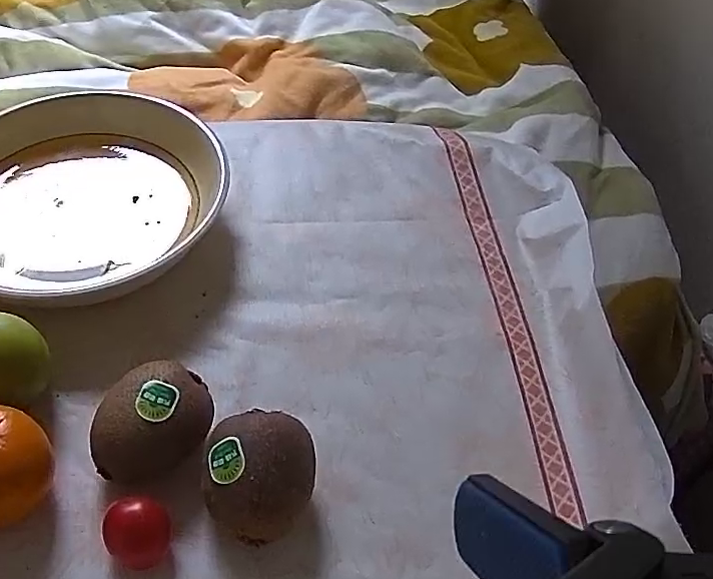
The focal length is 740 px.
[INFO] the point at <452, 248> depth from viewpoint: 47.4 cm
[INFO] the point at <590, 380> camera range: 38.6 cm
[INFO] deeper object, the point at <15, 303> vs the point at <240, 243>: the point at <240, 243>
